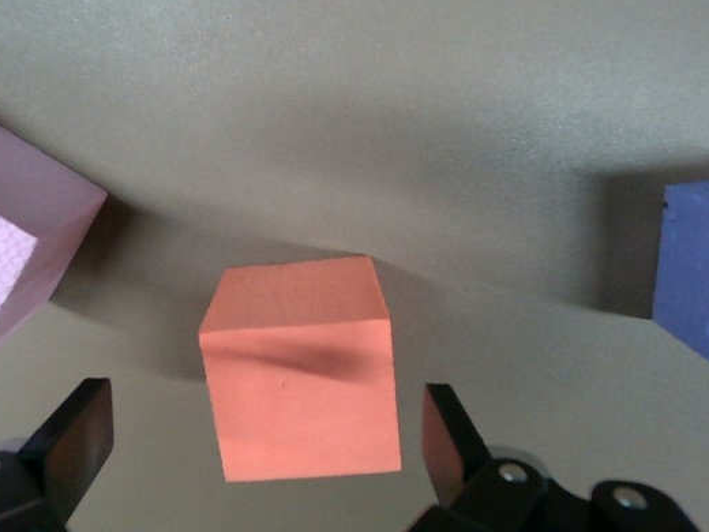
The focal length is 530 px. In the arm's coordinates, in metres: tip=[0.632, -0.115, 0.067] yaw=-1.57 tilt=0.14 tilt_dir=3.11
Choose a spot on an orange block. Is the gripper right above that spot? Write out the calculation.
Orange block: pixel (297, 389)
Going straight down, the gripper lands at: (271, 387)
Offset right in the picture: about 0.009 m
Offset up in the picture: about -0.001 m
Picture right, in the arm's axes = (cos(yaw), sin(yaw)) = (cos(-1.57), sin(-1.57)) = (0.001, -1.000)
Picture up, in the arm's axes = (-sin(yaw), cos(yaw)) = (1.000, 0.001)
Move = offset right * picture right + offset up * picture up = 0.009 * (0.001, -1.000) + (-0.001) * (1.000, 0.001) = (-0.001, -0.009) m
Goal = tip + move = (0.632, -0.115) + (-0.001, -0.009) = (0.631, -0.124) m
Length of the move = sqrt((-0.001)^2 + (-0.009)^2) = 0.009 m
Lined up (within 0.02 m)? 0.009 < 0.02, so yes
